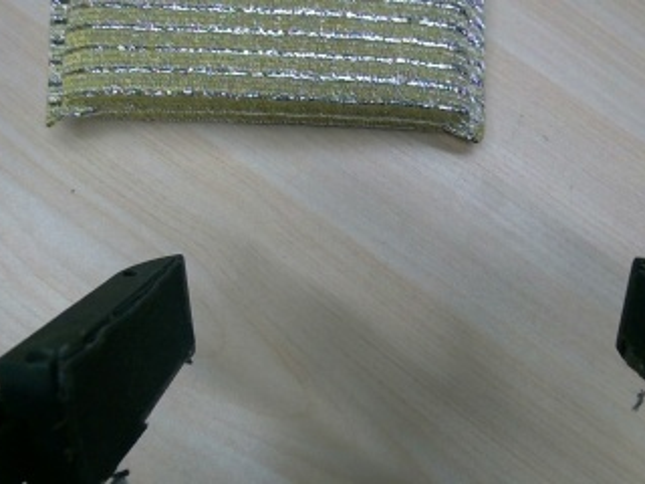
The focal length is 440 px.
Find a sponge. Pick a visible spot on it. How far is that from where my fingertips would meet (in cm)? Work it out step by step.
Where the fingertips would meet: at (398, 267), depth ≈ 11.2 cm
Sponge: at (271, 63), depth ≈ 13.0 cm
Ahead = object depth − fingertip depth = 13.0 − 11.2 = 1.8 cm
Right of the fingertips ≈ -3.7 cm
Down from the fingertips ≈ -6.0 cm
Total distance = √(ahead² + right² + down²) = √(1.8² + (-3.7)² + (-6.0)²) = 7.3 cm
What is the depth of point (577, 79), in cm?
14.6
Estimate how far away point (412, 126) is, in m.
0.137
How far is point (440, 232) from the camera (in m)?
0.136
